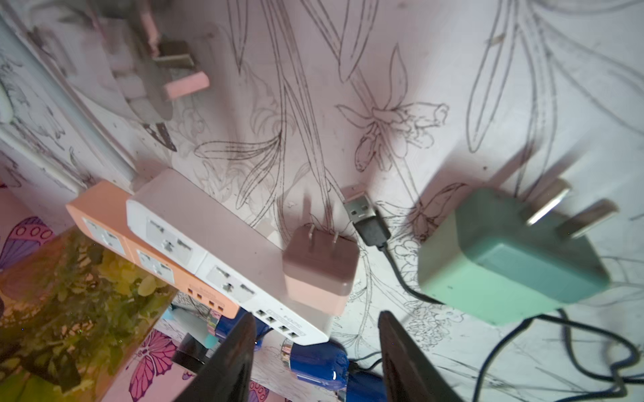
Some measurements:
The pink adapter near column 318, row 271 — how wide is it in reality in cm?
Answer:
4.1 centimeters
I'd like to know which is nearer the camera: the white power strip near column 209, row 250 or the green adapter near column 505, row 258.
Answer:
the green adapter
